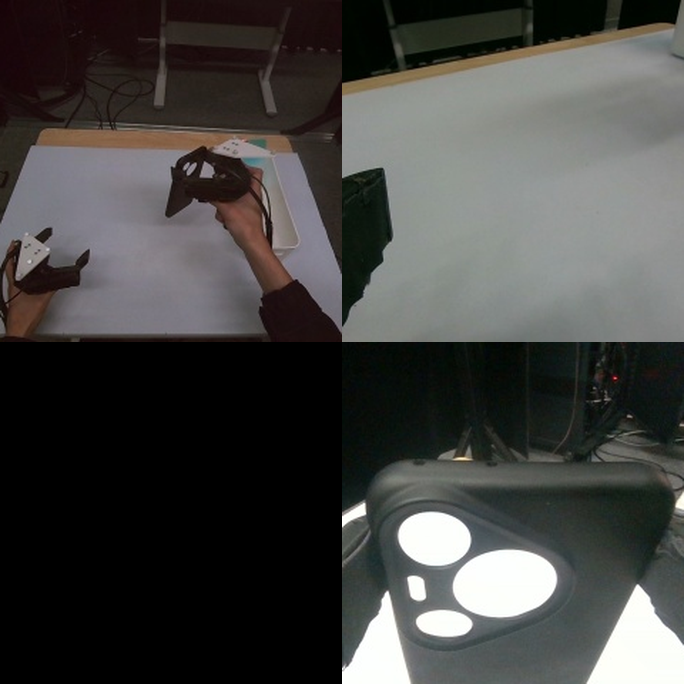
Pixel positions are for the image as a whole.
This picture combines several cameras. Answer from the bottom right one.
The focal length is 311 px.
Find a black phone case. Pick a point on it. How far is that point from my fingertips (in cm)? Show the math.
Where the fingertips would meet: pixel (505, 530), depth ≈ 11.2 cm
Black phone case: pixel (515, 577), depth ≈ 8.3 cm
Ahead = object depth - fingertip depth = 8.3 - 11.2 = -2.9 cm
Right of the fingertips ≈ 0.0 cm
Down from the fingertips ≈ 1.1 cm
Total distance = sqrt(ahead^2 + right^2 + down^2) = sqrt((-2.9)^2 + 0.0^2 + 1.1^2) = 3.1 cm
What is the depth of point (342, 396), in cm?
103.7
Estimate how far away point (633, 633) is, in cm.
30.8
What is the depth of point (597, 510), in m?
0.07
